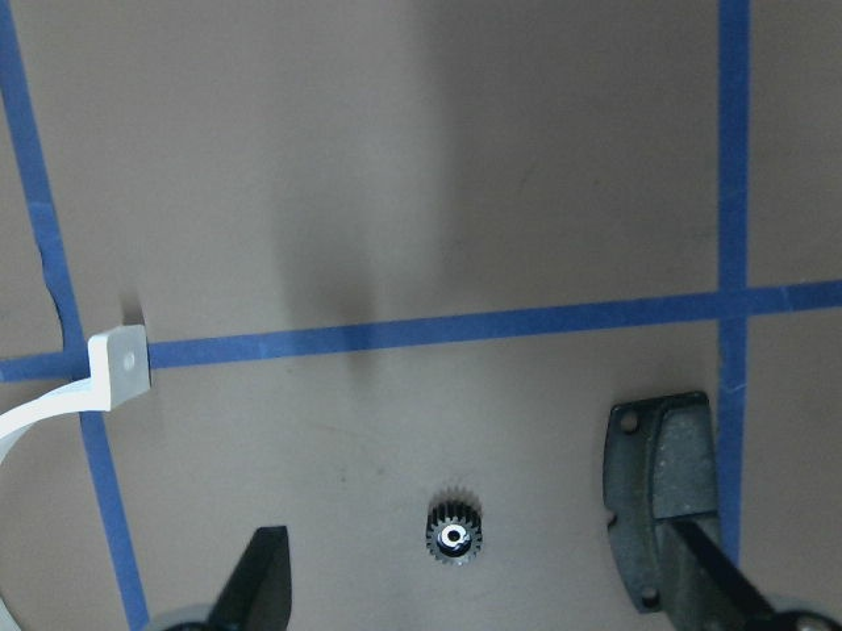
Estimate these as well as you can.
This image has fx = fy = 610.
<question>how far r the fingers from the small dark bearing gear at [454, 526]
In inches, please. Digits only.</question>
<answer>3.2</answer>
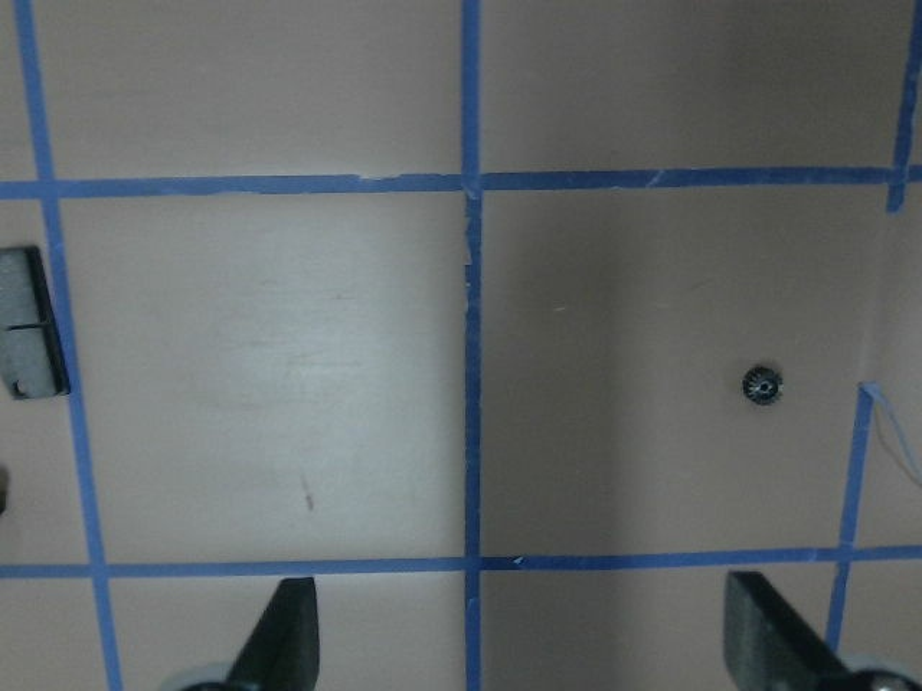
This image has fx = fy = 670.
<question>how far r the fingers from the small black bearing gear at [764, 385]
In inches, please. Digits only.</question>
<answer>10.9</answer>
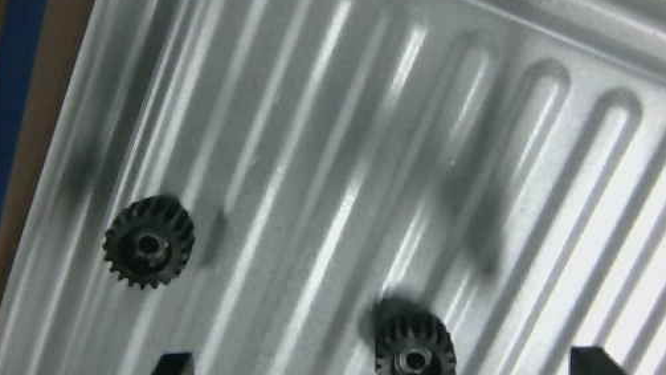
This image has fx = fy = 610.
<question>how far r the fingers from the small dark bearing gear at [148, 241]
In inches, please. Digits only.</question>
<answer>2.7</answer>
